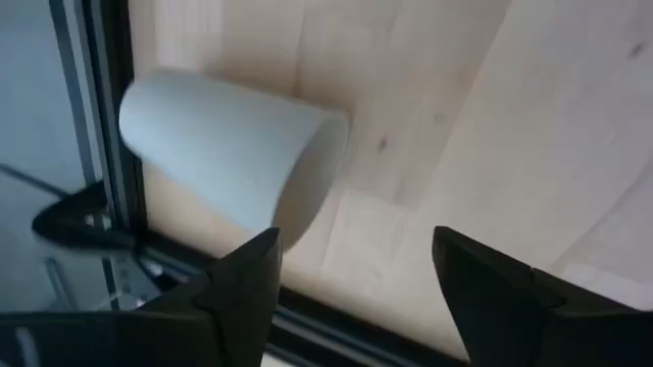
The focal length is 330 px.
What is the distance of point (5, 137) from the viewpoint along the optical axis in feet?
5.372

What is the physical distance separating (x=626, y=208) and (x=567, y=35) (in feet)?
0.312

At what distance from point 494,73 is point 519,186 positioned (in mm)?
63

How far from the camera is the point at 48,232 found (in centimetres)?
26.5

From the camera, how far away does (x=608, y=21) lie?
0.450ft

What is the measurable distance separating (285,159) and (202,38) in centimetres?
11.5

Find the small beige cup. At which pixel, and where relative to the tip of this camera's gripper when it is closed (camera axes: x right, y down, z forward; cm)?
(230, 153), offset (-5.3, -3.3, 3.2)

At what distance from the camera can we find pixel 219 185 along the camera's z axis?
0.477ft

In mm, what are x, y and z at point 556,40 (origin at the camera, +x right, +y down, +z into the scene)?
(101, -65, 145)

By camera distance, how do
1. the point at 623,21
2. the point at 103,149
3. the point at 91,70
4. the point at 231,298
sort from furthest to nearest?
the point at 103,149 > the point at 91,70 > the point at 623,21 > the point at 231,298

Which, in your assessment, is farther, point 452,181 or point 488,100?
point 452,181

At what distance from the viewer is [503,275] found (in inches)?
2.79

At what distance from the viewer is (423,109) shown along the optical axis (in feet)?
0.578

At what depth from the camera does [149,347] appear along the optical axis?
40 millimetres

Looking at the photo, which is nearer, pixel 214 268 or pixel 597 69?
pixel 214 268

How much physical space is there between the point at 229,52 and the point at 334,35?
0.066 meters

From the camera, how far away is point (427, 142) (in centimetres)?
18.4

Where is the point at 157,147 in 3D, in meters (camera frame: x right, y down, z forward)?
(-0.083, -0.019, 0.159)
